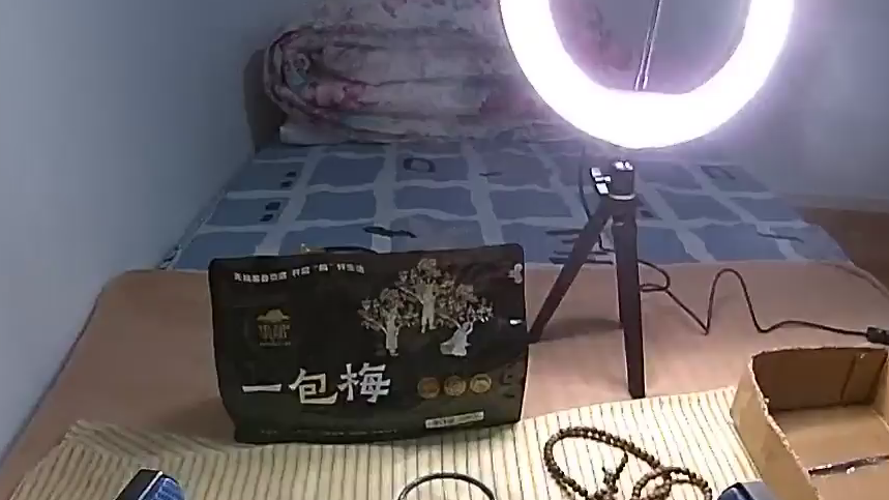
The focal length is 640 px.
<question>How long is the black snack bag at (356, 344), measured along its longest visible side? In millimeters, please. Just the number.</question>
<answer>234</answer>
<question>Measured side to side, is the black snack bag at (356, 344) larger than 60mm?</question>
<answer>Yes.</answer>
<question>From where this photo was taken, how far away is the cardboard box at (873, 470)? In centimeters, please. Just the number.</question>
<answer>42.8</answer>
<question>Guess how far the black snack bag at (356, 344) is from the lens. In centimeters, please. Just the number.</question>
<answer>47.4</answer>
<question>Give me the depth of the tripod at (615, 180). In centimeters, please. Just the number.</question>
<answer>51.5</answer>
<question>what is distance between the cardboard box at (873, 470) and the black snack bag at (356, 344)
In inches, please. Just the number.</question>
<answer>17.3</answer>
